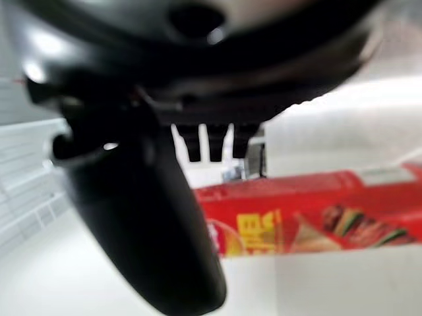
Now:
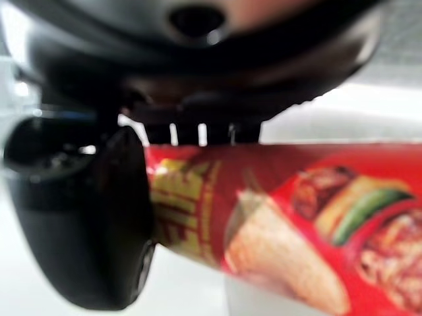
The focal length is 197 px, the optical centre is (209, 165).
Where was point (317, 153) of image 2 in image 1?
[311, 214]
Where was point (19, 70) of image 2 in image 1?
on the gripper
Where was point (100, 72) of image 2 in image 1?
on the gripper
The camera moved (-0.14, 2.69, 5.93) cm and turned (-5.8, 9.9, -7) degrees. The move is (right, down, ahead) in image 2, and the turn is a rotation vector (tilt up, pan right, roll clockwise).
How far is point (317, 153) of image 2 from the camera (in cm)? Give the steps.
In image 1: (311, 214)
Lens distortion: small
With the camera's turn undone = (311, 214) rotated by (5.8, -9.9, 7) degrees = (265, 200)
Parallax in x = 265 - 317 = -52 px
Pixels from centre = 265 - 209 = 56 px
Depth = (focal length · move right - pixels from centre · move ahead) / parallax = (197 · (-0.14) - 56 · 5.93) / (-52) = (-27.58 - 332.08) / (-52) = -359.66 / (-52) = 6.9 cm
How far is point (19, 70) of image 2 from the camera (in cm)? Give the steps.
In image 1: it moves with the camera, so can't triangulate
Estimated depth ≈ 5.1 cm
